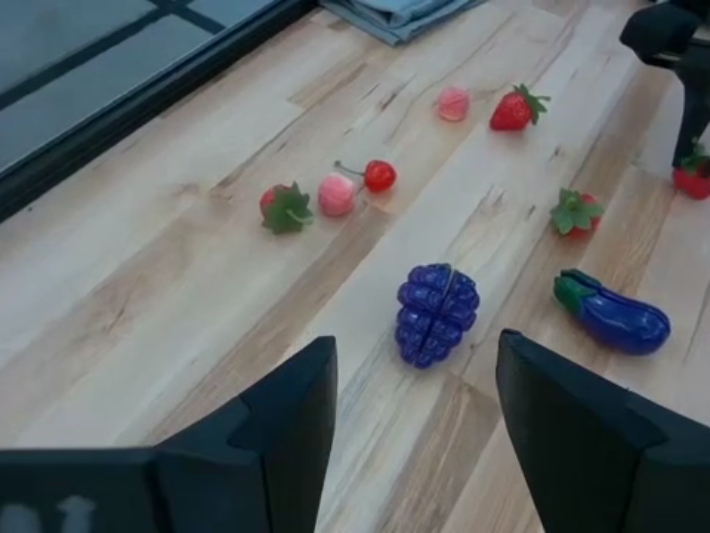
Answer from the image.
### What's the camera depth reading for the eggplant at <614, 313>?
about 29.7 centimeters

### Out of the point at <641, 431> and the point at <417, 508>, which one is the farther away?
the point at <417, 508>

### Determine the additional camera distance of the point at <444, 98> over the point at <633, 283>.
about 8.5 centimeters

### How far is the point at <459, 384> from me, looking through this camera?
about 29.5 centimeters

